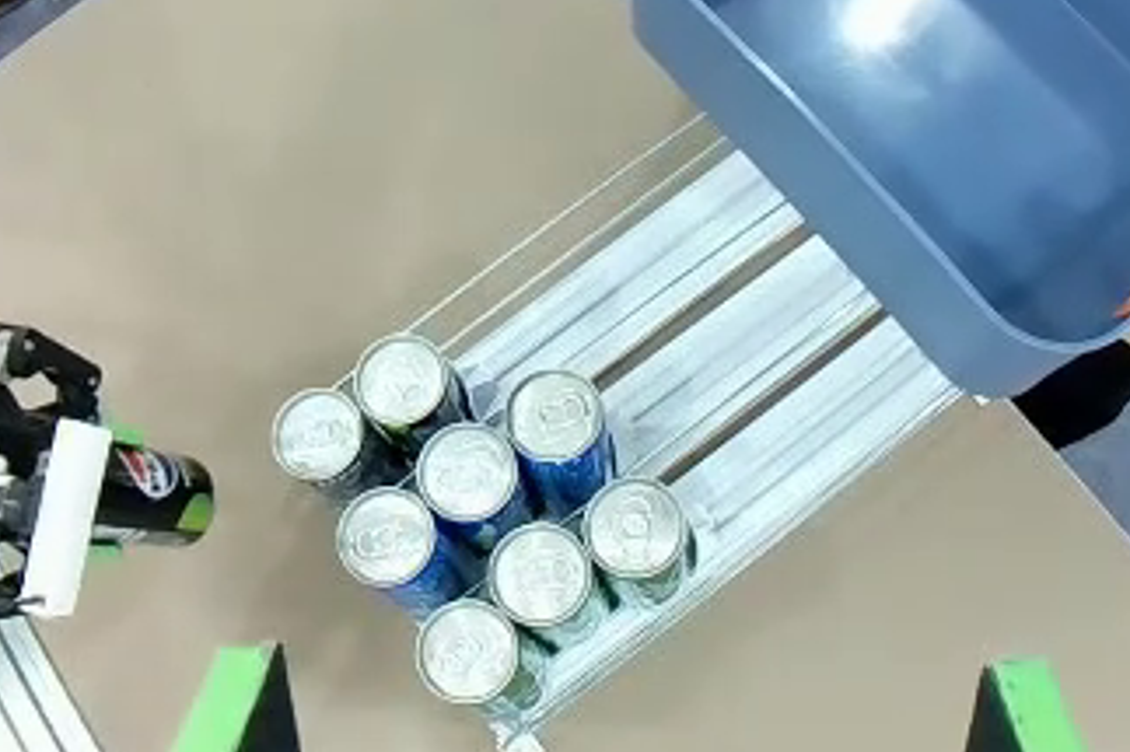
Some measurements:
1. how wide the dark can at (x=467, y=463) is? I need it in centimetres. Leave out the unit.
5.0
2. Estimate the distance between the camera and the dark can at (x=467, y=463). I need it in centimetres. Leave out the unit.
63.8
